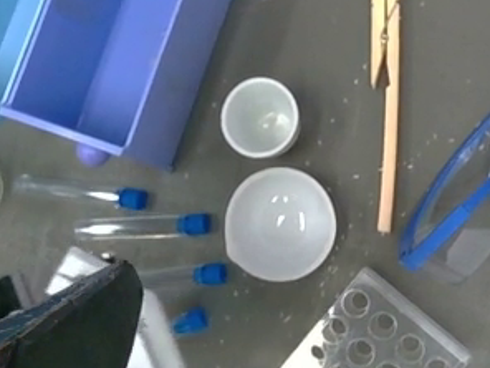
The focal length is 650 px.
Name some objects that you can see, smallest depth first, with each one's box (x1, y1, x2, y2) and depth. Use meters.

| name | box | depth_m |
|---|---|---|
| white ceramic bowl | [223, 167, 336, 282] | 0.384 |
| white ceramic bowl | [220, 78, 300, 159] | 0.388 |
| plastic tube with blue cap | [12, 174, 151, 211] | 0.403 |
| plastic tube with blue cap | [74, 214, 212, 240] | 0.409 |

